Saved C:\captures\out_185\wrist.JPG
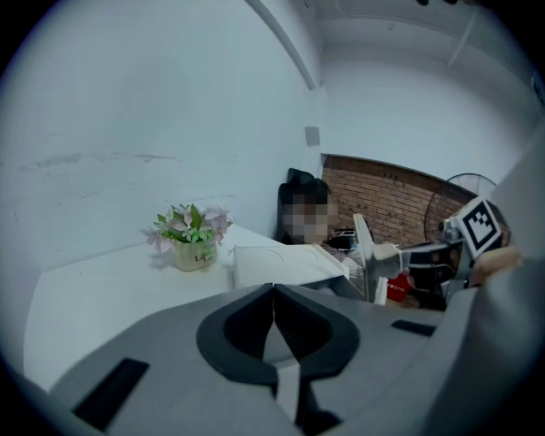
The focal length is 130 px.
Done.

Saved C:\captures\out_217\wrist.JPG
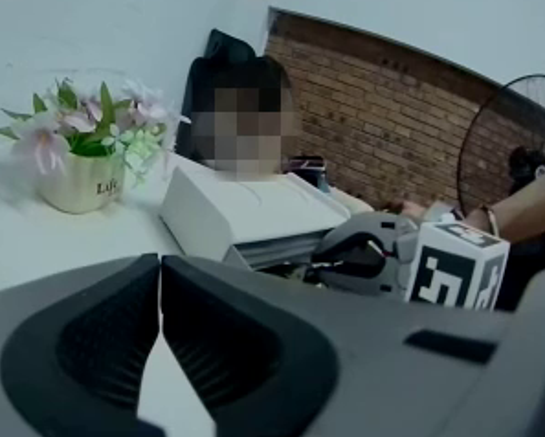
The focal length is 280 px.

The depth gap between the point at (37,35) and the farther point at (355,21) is 111.2 cm.
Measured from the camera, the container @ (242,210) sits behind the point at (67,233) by 8.8 cm.
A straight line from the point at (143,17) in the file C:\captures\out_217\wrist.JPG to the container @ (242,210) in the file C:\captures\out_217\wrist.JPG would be 59.5 cm long.
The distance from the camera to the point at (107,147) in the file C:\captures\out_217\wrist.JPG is 25.5 cm.
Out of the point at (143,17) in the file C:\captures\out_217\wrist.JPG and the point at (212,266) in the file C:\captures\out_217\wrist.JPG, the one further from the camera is the point at (143,17) in the file C:\captures\out_217\wrist.JPG.
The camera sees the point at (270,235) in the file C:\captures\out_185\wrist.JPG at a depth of 119.1 cm.
